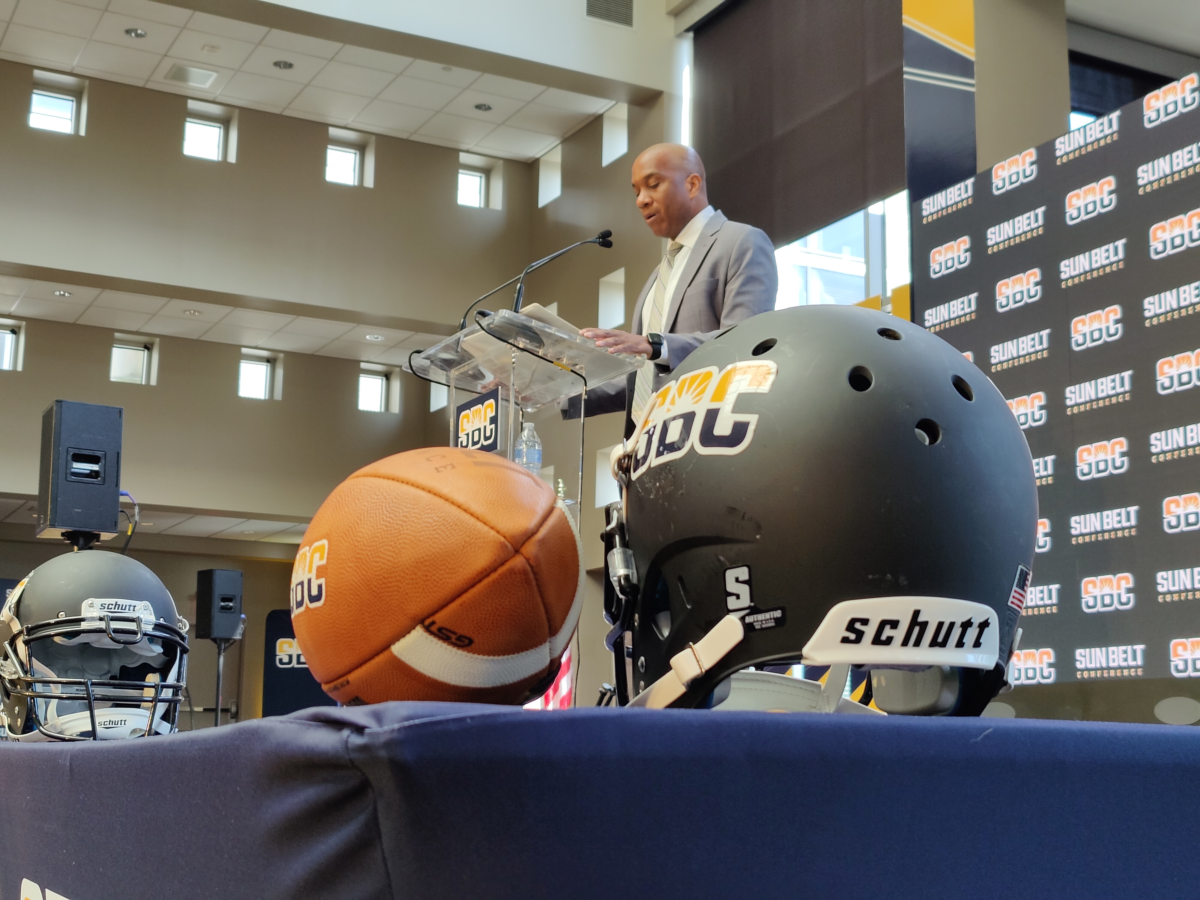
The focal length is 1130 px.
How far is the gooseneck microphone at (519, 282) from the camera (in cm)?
284.2
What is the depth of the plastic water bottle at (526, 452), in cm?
276.6
